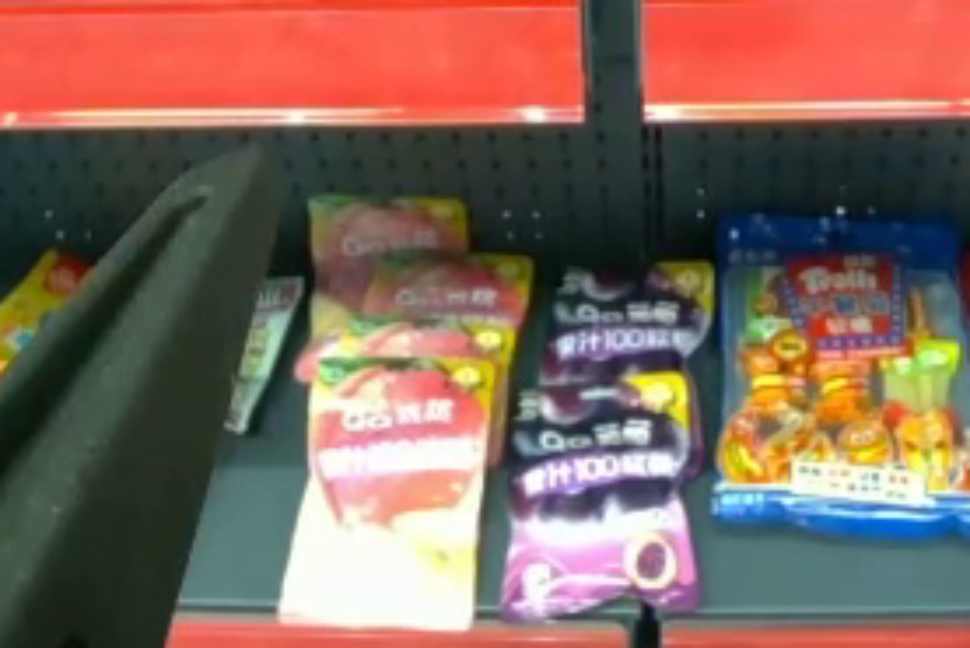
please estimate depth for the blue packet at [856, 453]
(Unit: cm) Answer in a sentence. In this image, the depth of the blue packet at [856, 453] is roughly 65.9 cm.
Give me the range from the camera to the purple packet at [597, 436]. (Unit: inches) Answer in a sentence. Along the camera's viewing axis, the purple packet at [597, 436] is 27.2 in out.
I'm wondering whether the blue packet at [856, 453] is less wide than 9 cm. no
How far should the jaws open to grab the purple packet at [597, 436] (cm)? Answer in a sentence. The physical width of the purple packet at [597, 436] comes out to 9.5 cm.
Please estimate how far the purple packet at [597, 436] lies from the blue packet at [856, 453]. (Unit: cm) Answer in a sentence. In the real scene, the purple packet at [597, 436] and the blue packet at [856, 453] are separated by 15.3 cm, point to point.
